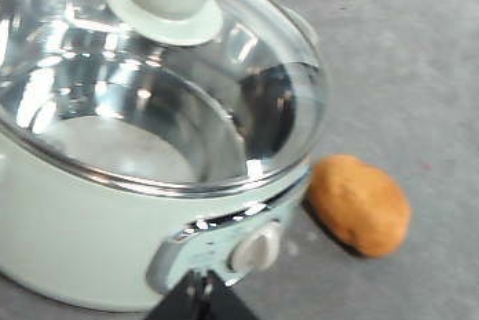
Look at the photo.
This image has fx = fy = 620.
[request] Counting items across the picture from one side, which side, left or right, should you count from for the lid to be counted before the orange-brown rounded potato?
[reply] left
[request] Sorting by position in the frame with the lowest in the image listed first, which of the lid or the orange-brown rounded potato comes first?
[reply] the orange-brown rounded potato
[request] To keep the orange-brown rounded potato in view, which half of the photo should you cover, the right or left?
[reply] left
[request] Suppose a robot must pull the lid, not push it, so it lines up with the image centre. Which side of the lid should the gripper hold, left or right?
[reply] right
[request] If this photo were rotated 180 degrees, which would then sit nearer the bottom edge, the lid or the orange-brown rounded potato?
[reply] the lid
